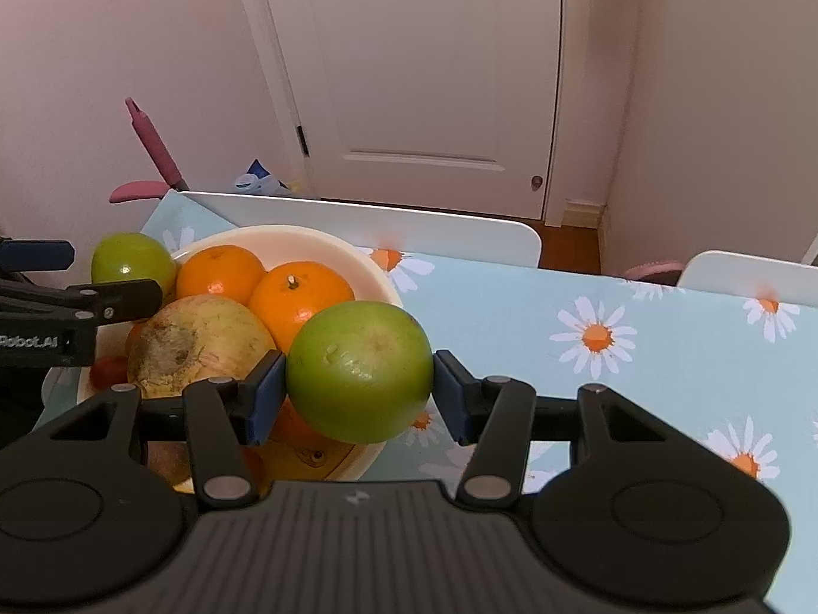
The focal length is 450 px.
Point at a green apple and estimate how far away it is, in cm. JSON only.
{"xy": [361, 359], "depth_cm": 12.1}
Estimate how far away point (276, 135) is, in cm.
134.8
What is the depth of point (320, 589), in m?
0.039
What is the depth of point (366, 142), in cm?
131.1
